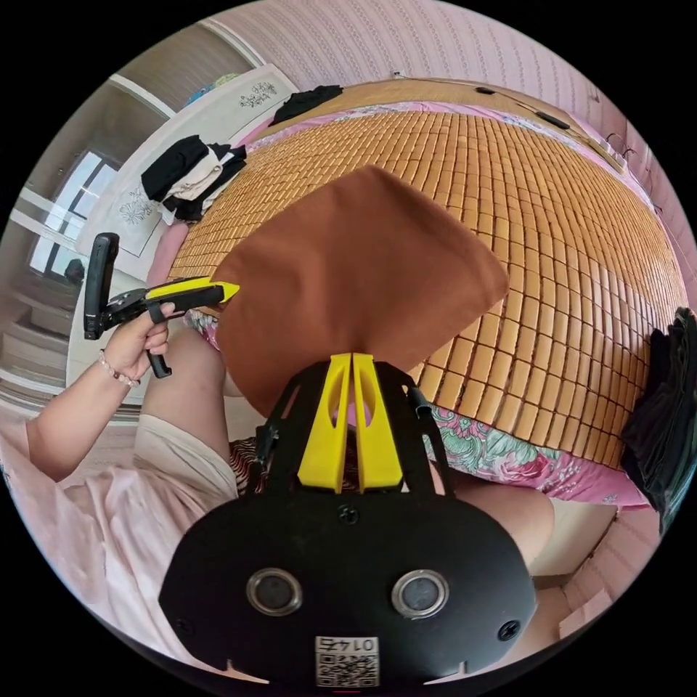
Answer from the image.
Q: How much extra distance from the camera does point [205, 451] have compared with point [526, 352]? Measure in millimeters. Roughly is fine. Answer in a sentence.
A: The distance from the camera to point [205, 451] exceeds that to point [526, 352] by 125 millimeters.
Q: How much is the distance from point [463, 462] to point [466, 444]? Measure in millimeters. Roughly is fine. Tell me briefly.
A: Going straight from point [463, 462] to point [466, 444] covers 31 millimeters.
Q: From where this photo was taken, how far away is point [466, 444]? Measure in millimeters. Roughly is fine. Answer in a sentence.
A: Relative to the camera, point [466, 444] sits at a depth of 215 millimeters.
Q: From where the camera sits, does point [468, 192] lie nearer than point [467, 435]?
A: no
